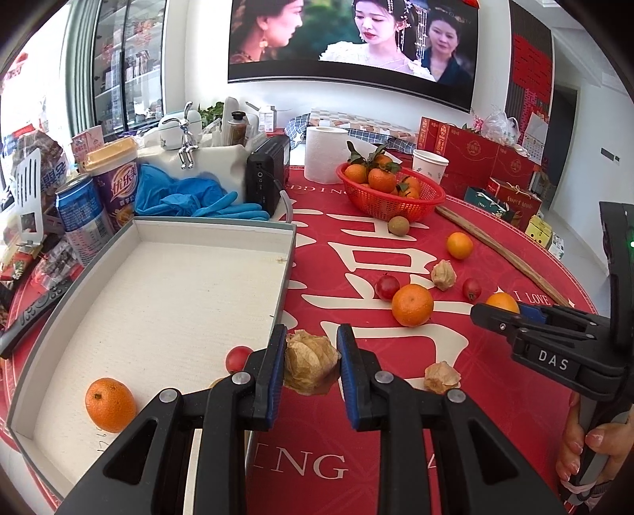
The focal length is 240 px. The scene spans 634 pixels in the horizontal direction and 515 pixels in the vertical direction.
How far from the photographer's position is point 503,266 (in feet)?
0.898

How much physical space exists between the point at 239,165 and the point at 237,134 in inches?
1.55

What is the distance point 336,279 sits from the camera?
23.5 cm

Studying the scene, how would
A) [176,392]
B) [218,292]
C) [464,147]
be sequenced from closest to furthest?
[176,392] < [218,292] < [464,147]

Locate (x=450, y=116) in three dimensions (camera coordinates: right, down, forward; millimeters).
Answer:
(1103, -1223, 1403)

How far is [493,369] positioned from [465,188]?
1.483 metres

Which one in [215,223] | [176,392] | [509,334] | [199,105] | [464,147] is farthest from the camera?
[199,105]

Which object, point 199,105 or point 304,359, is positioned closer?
point 304,359

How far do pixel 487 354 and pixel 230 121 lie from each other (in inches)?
14.51

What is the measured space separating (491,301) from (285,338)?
0.559 ft

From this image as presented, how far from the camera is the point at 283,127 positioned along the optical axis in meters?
1.613

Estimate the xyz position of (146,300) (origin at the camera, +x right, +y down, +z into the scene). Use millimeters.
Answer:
(-155, 28, 191)

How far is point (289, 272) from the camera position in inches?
7.89

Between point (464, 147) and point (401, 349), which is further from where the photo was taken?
point (464, 147)

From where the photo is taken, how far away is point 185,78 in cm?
133.4

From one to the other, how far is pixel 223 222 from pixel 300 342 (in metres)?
0.180

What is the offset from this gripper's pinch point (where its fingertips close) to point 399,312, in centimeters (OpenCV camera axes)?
(7.1, -0.2, 5.3)

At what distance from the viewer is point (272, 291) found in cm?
21.4

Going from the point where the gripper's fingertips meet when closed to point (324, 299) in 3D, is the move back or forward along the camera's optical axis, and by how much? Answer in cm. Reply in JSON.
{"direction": "forward", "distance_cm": 8.5}

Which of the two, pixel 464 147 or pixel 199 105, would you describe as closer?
pixel 464 147

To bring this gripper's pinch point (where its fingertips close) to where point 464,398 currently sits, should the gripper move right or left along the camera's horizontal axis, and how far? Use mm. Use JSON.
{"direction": "right", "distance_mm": 51}

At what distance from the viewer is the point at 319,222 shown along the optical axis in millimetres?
317

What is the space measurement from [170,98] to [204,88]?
29.0cm

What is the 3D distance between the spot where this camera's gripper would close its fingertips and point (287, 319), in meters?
0.068

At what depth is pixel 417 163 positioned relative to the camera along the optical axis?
1.268 feet

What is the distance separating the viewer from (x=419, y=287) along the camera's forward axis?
187 mm

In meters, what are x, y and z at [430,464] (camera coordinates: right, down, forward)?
(0.077, 0.125, 0.106)
